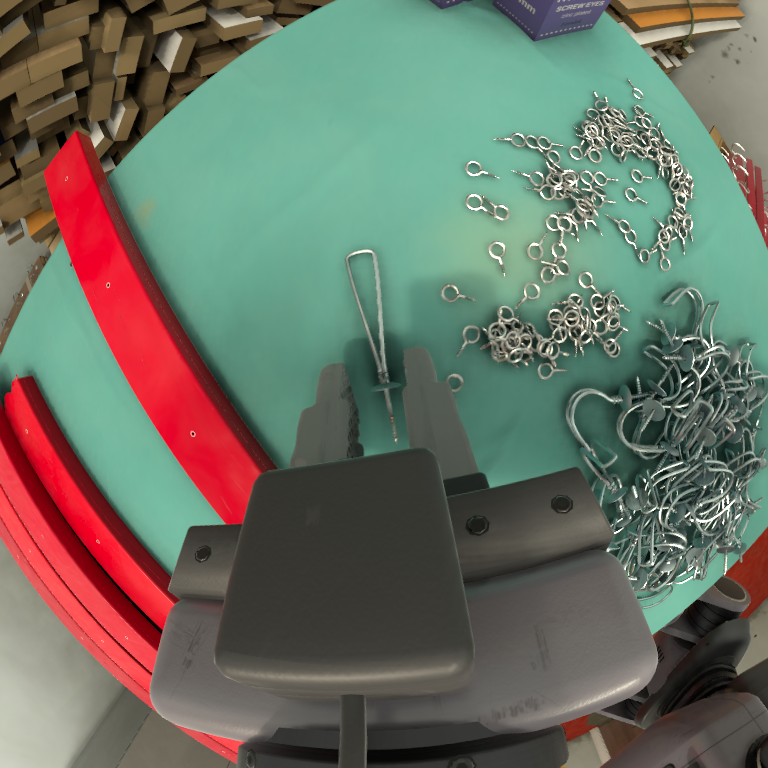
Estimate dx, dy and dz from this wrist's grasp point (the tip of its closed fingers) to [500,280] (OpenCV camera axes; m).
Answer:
(0.060, -0.051, 0.011)

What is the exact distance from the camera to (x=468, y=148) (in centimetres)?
15.8

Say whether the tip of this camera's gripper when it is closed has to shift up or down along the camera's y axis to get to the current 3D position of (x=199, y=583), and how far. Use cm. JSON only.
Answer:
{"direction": "down", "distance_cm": 4.4}

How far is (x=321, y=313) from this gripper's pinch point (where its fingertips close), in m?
0.049

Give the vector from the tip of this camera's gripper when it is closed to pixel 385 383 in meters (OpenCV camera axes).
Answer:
(0.003, 0.001, 0.013)

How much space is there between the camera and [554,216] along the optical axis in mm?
160

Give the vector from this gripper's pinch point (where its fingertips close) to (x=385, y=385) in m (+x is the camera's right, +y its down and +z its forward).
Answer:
(0.003, 0.001, 0.010)

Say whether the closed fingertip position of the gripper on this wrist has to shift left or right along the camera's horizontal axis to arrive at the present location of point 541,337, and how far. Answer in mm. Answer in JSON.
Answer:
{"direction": "right", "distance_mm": 81}

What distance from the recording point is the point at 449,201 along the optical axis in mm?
164

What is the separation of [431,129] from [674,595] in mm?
390

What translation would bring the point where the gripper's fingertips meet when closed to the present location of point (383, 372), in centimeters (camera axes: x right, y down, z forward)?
(0.2, -0.5, 1.4)

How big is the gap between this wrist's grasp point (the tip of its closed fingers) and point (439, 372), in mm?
36

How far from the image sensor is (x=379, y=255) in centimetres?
17.0

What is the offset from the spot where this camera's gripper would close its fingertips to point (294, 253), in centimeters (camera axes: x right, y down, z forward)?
(-4.4, -6.6, 1.4)

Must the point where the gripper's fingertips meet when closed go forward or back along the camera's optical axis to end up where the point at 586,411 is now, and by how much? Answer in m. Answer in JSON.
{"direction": "forward", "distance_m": 0.020}

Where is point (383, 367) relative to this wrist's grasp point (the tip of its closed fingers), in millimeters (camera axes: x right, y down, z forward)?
(2, -7, 13)

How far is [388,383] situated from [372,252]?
64mm

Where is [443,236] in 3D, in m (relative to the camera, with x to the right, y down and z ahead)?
(0.030, -0.073, 0.167)

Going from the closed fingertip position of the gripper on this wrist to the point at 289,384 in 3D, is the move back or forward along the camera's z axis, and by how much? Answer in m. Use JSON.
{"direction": "forward", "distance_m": 0.025}
